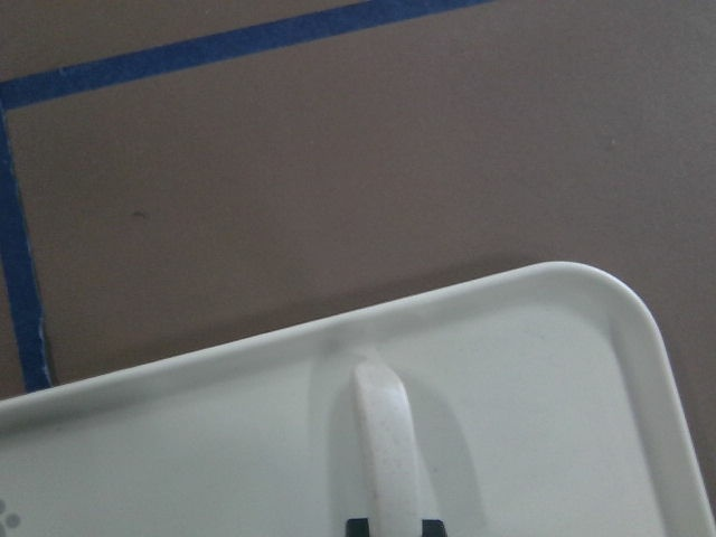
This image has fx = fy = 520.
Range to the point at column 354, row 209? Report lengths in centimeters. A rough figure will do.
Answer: 18 cm
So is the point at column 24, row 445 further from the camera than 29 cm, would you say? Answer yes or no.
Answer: no
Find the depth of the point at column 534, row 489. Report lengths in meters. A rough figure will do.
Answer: 0.17 m
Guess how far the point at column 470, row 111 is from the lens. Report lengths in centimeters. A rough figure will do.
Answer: 18 cm
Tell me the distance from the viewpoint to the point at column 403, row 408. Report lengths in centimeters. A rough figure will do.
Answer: 16 cm
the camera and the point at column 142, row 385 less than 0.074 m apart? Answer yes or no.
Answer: no
